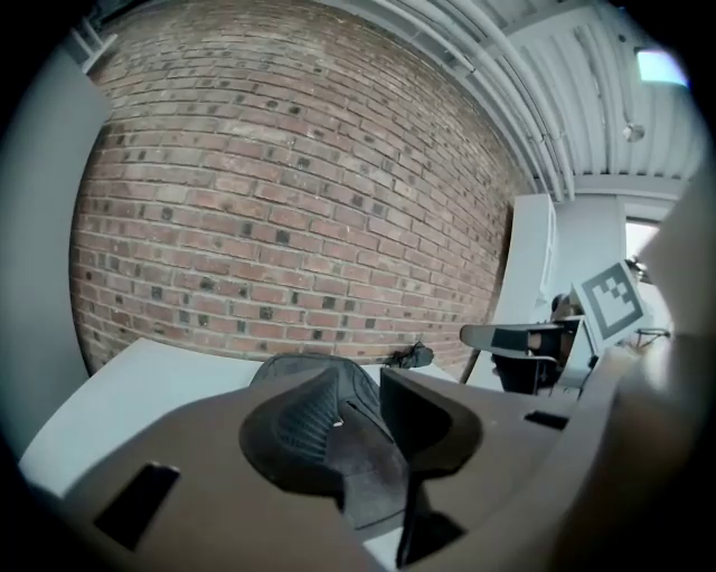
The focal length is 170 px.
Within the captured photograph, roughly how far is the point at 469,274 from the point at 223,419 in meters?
1.083

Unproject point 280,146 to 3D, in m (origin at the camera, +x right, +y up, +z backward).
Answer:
(-0.234, 0.420, -0.397)

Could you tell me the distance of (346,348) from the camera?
62.5cm

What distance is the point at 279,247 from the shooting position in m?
0.467

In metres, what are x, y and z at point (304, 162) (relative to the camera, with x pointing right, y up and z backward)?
(-0.163, 0.379, -0.437)

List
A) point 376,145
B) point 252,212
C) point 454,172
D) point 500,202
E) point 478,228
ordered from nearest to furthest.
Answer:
1. point 252,212
2. point 376,145
3. point 454,172
4. point 478,228
5. point 500,202

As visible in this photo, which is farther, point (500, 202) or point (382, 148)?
point (500, 202)

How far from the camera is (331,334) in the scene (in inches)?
23.22

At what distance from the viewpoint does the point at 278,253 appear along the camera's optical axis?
1.530 ft

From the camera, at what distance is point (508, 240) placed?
104.9cm

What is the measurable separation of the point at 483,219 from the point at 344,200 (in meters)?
0.889

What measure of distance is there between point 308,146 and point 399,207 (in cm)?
38.4

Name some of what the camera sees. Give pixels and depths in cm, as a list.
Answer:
- backpack (308, 363): 43.5 cm

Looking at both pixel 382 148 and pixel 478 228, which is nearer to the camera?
pixel 382 148

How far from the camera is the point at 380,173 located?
1.777 ft

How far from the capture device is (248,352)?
480mm

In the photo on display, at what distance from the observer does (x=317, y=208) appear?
0.484 m

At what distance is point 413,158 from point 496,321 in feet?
3.793
